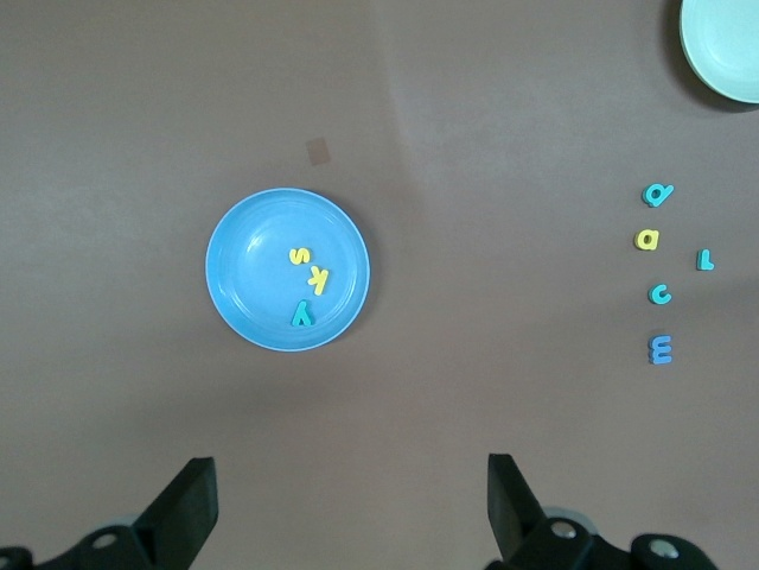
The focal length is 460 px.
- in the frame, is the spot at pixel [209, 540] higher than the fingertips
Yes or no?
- No.
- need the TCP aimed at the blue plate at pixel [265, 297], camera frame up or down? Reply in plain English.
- It has to go up to point at the blue plate at pixel [265, 297].
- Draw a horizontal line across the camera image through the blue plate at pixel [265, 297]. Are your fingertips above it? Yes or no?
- No.
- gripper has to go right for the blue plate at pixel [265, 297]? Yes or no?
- No.
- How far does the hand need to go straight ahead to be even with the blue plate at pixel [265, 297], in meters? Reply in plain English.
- It's 0.415 metres.
